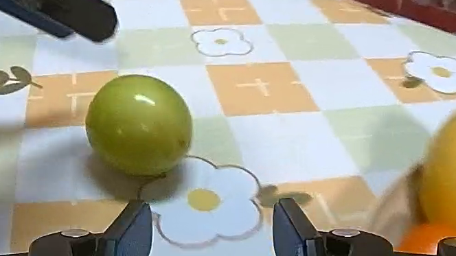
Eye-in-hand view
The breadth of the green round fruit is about 1.8 in.
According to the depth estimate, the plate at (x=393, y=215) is 7.6 in from the camera.
